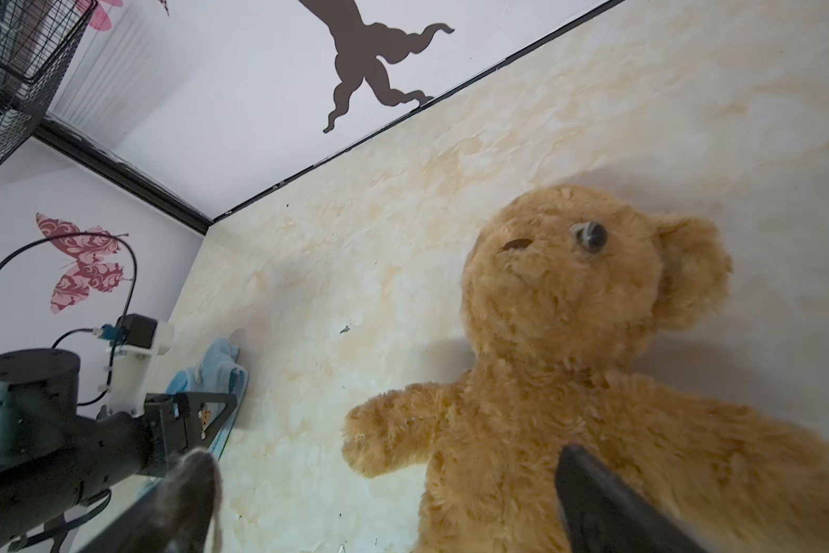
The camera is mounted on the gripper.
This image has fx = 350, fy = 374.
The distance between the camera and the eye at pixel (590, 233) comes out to 171 mm.
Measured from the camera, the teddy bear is 168 mm away.
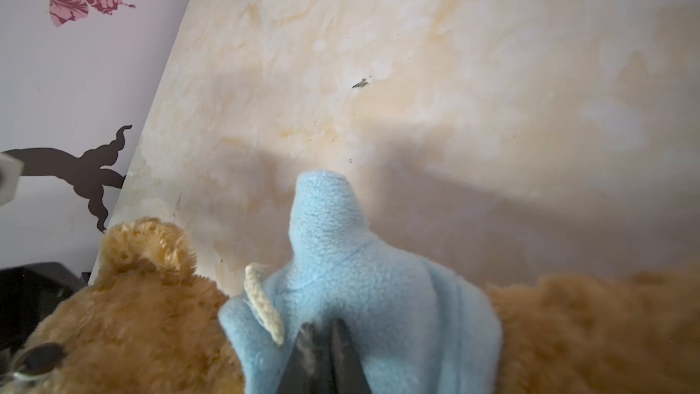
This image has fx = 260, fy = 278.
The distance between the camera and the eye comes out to 97 mm.
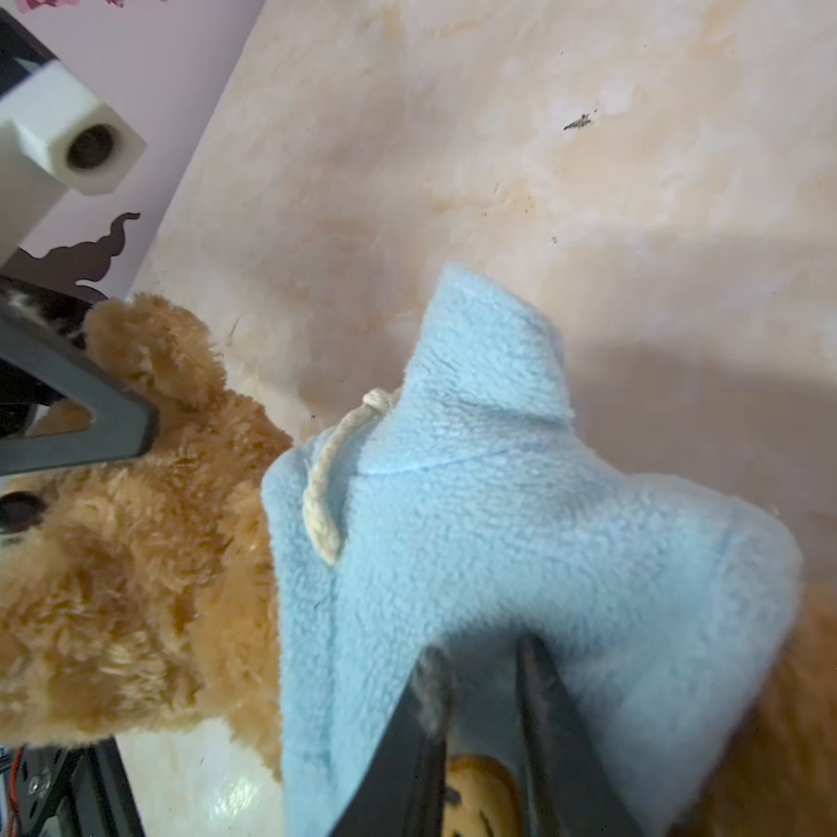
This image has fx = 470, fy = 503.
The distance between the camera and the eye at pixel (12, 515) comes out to 151 mm.
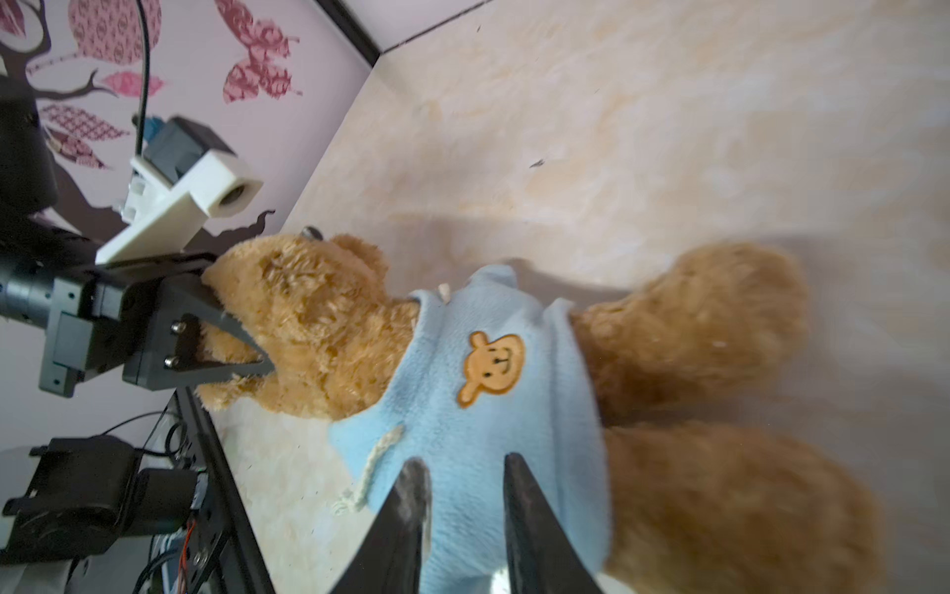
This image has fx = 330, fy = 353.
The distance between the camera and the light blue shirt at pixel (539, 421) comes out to 128 mm.
